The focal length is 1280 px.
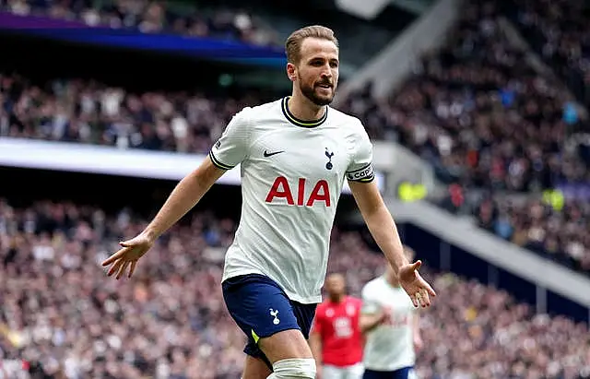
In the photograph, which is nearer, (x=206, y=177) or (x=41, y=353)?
(x=206, y=177)

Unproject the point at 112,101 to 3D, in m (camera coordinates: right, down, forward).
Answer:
(-4.00, -1.92, 28.02)

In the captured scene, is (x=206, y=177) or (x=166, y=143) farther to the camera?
(x=166, y=143)

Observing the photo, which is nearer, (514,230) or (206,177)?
(206,177)

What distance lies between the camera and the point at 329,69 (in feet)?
22.3

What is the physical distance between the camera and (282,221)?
22.5 feet

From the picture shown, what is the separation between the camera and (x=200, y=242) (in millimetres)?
26859

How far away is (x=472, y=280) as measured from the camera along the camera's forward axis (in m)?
33.8

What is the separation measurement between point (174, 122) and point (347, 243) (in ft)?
17.4

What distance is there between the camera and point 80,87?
28734 millimetres

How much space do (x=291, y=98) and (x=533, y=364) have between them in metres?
19.6

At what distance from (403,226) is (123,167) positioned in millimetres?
9136

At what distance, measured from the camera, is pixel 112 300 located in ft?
69.6

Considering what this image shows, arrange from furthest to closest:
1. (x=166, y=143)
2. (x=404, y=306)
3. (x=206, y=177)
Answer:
(x=166, y=143) > (x=404, y=306) > (x=206, y=177)

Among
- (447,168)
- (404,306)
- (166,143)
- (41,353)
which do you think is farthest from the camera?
(447,168)

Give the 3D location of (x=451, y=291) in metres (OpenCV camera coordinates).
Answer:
(3.67, 2.40, 29.97)

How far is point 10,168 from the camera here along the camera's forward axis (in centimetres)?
2792

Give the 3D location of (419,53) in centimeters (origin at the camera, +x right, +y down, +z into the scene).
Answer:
(386, -422, 3947)

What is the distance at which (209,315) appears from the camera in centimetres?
2252

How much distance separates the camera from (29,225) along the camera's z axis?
78.4ft

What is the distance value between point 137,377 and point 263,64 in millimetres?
16744

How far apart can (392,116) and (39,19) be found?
10686 millimetres

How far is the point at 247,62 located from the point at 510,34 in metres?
10.5
